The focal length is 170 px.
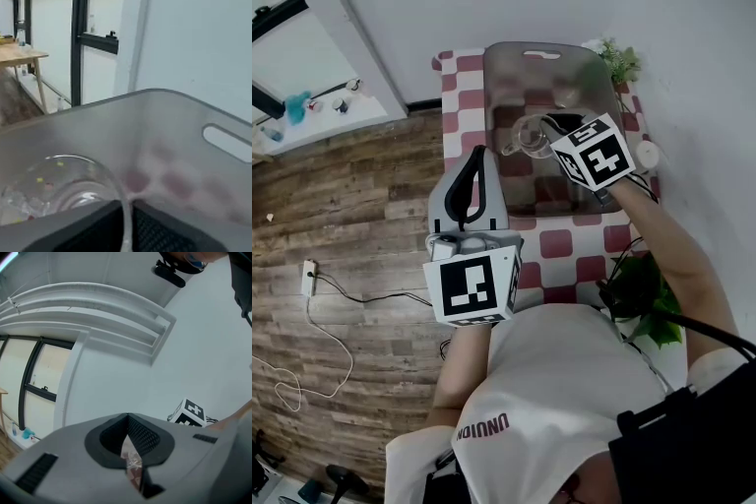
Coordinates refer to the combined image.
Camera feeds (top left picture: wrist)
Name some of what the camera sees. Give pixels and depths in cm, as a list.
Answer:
- cup [57, 183]: 13.5 cm

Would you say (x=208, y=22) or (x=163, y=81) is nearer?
(x=208, y=22)

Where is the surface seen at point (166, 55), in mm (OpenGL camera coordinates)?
(170, 296, -681)

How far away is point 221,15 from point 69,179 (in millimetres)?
653

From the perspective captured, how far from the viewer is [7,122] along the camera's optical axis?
163.0 cm

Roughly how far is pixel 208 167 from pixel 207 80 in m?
0.449

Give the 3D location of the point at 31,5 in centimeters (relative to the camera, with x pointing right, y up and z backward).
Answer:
(-143.3, 179.9, -206.0)

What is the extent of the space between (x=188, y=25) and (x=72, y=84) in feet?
4.519

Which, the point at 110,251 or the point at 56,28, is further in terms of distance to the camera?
the point at 56,28

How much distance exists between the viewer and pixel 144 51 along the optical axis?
0.749 meters

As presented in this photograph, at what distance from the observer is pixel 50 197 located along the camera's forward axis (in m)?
0.134

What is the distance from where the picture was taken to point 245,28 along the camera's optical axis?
0.438 metres

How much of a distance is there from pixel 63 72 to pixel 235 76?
5.857 feet

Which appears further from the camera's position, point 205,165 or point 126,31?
point 126,31

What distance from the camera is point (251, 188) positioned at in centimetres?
21.2

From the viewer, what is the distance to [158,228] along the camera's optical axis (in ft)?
0.260

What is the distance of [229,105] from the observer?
1.849ft

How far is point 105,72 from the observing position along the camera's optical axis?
1397mm
